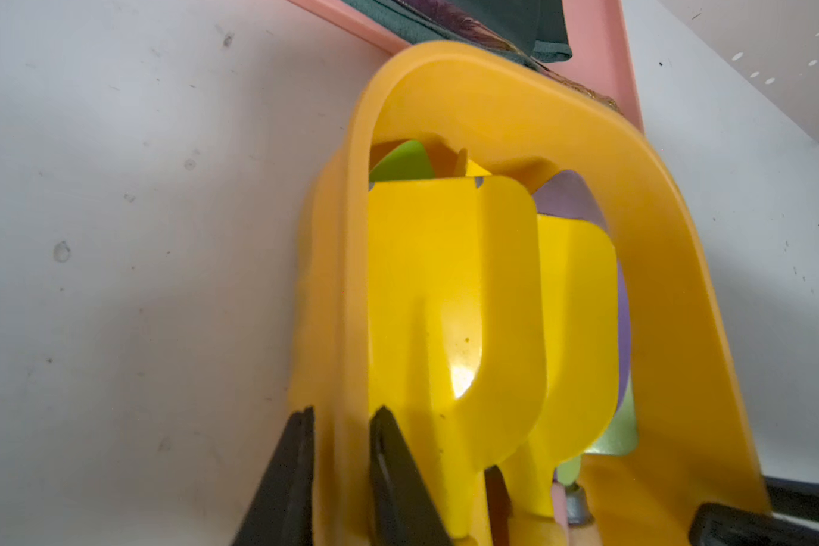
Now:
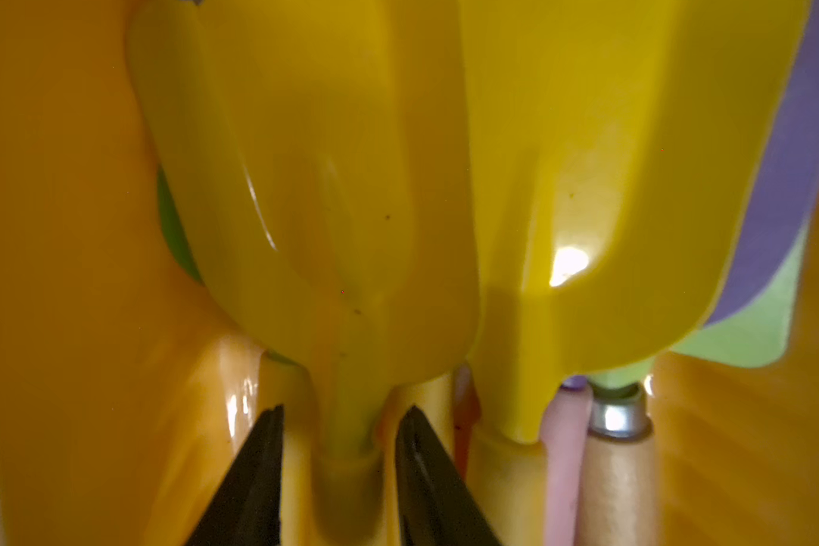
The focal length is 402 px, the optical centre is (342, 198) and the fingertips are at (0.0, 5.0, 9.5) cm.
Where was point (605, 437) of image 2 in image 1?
[571, 524]
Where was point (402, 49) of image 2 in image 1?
[485, 249]
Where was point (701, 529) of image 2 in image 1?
out of view
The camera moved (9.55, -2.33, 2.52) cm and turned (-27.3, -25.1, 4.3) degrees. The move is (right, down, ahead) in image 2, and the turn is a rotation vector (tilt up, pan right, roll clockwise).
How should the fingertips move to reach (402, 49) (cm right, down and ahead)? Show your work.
Same point in image 1: (485, 249)
Lens distortion: small
With the camera's turn undone = (485, 249) rotated by (27.3, 25.1, -4.3) degrees = (763, 5)
Shift in x = 763 - 402 = 361 px
Pixels from centre = 763 - 342 = 421 px
Depth = (focal length * move right - pixels from centre * move ahead) / shift = (402 * 9.55 - 421 * 2.52) / 361 = (3839.1 - 1060.92) / 361 = 2778.18 / 361 = 7.7 cm
Right of the camera ≈ 1.2 cm
Down from the camera ≈ -2.7 cm
From the fingertips = (right, down, depth) - fingertips = (1.2, -2.7, 7.7) - (0.0, 5.0, 9.5) = (1.2, -7.7, -1.8) cm
If I closed now, would that point be between the fingertips? no
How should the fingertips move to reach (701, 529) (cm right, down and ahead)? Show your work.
Same point in image 1: out of view, so can't triangulate
Estimated depth ≈ 11.8 cm
Right of the camera ≈ 10.6 cm
Down from the camera ≈ 9.2 cm
From the fingertips = (right, down, depth) - fingertips = (10.6, 9.2, 11.8) - (0.0, 5.0, 9.5) = (10.6, 4.2, 2.3) cm
If I closed now, would that point be between the fingertips? no
